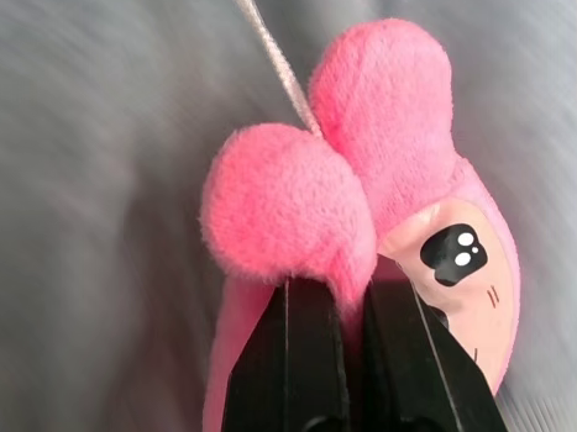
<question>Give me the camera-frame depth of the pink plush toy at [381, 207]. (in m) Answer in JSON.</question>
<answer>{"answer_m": 0.094}</answer>
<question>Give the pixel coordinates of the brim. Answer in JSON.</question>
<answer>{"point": null}</answer>
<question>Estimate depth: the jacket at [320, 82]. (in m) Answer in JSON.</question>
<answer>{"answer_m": null}</answer>
